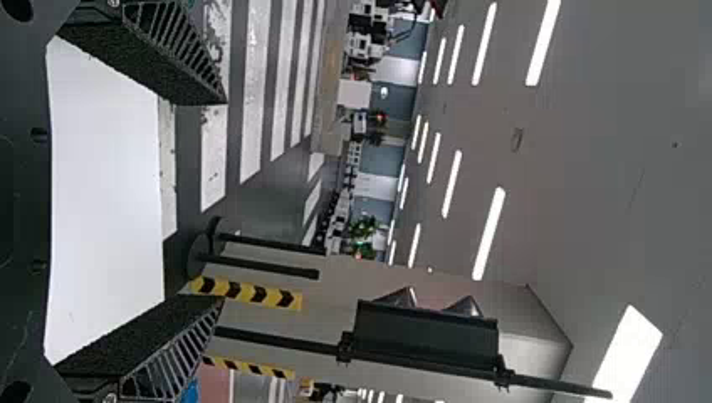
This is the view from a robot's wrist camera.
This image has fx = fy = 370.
- If I'm looking through this camera, how far away is point (390, 141) (m)?
- 14.72m
- Is point (429, 380) nearer the camera than point (541, 118) is? True or false?
- True
- Point (570, 242) closer than 5m to the lens? True or false?
- True
- How far back from the lens is point (596, 257) (m)?
- 2.37m
- I want to know how far point (209, 274) is from the camera. [m]
- 2.64m
